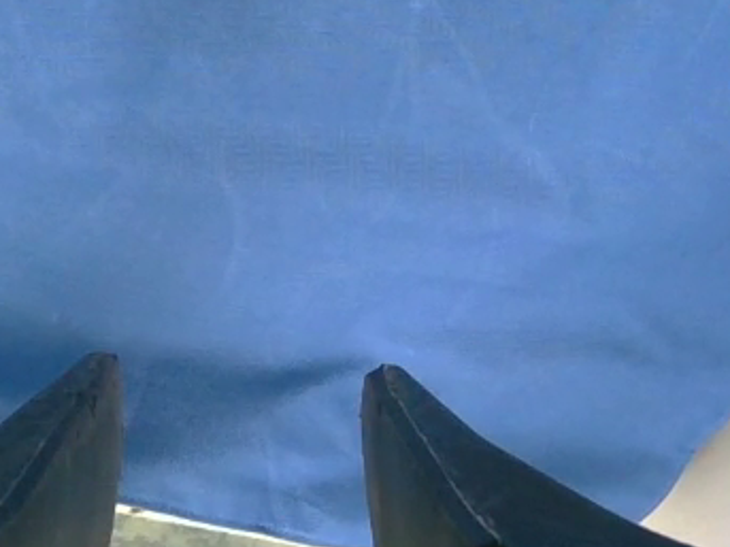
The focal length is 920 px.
Of the spot at <69, 41> and the spot at <703, 492>, the one in front from the camera's view is the spot at <69, 41>.
The spot at <592, 316> has a depth from the camera of 28.9 centimeters.
Comparing the spot at <71, 92> and the spot at <520, 237>, the smaller distance from the camera belongs to the spot at <71, 92>.
Relative to the camera, the spot at <52, 5> sits at a depth of 19.6 centimeters.
The spot at <486, 469> has a depth from the camera of 9.8 centimeters.
Measured point to point, the spot at <69, 41> and the spot at <592, 316> are 17.4 centimeters apart.
